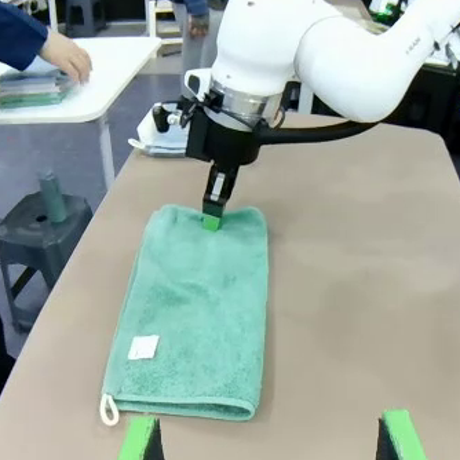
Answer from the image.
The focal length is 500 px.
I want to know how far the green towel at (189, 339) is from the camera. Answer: about 565 mm
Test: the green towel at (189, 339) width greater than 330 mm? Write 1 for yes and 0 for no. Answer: 0
